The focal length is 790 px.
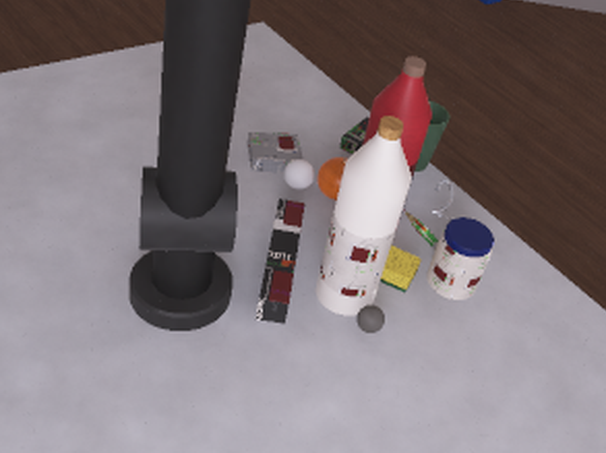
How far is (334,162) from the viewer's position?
1.29 metres

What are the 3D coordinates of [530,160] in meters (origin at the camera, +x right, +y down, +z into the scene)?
(0.782, -0.226, 2.627)

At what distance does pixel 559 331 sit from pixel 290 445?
0.46 meters

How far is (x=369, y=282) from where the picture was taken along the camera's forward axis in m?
1.10

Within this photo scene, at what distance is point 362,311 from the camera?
1102mm

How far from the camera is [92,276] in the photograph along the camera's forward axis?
112.5cm

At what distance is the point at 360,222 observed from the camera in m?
1.02

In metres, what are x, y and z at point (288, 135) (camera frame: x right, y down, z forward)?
(-0.024, -0.160, 1.388)

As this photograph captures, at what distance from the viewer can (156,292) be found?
107.3cm

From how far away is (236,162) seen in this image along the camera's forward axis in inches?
53.31

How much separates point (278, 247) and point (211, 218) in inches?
7.96

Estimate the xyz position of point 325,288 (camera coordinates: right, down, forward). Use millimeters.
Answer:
(34, 88, 1125)

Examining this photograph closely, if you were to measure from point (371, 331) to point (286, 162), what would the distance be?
369mm

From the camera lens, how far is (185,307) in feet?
3.48

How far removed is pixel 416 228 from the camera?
1286 millimetres
